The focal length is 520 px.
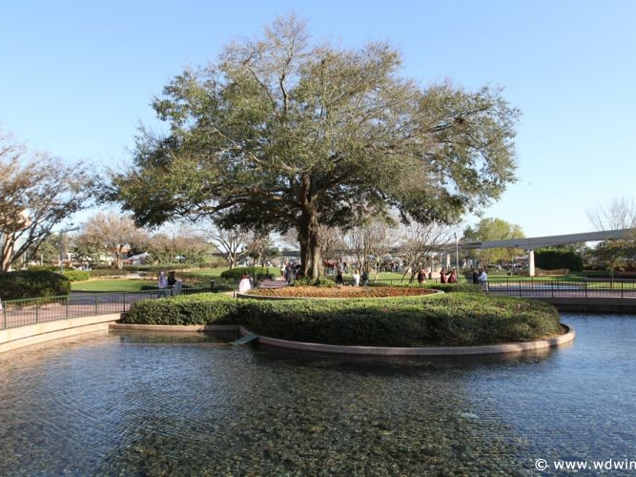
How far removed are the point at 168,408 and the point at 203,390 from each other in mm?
1157

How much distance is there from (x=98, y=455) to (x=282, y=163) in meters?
12.6

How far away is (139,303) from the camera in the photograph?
1869 cm

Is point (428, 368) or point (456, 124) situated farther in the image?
point (456, 124)

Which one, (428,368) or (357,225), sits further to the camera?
(357,225)

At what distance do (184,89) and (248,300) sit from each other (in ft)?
26.9

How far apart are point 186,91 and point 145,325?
850 centimetres

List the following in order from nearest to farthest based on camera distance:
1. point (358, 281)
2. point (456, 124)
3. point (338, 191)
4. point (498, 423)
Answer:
point (498, 423) → point (456, 124) → point (338, 191) → point (358, 281)

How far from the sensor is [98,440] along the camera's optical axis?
283 inches

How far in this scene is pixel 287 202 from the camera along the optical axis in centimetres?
2305

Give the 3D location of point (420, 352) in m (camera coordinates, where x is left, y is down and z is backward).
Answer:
(-2.53, 2.82, -12.83)

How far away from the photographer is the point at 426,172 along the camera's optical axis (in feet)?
68.6

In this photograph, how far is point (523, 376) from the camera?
1049cm

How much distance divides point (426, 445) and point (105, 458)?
4.05 metres

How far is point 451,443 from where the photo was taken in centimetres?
679

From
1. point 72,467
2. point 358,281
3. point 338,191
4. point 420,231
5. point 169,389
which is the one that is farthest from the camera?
point 420,231

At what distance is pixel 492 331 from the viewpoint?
1352 cm

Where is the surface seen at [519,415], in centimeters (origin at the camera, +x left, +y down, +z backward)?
(-307, 270, -786)

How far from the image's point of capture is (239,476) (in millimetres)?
5870

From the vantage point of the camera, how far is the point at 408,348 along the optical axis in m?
12.9

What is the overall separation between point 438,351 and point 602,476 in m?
7.24

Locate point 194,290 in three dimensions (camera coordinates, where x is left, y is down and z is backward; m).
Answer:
(6.34, 2.68, -27.10)
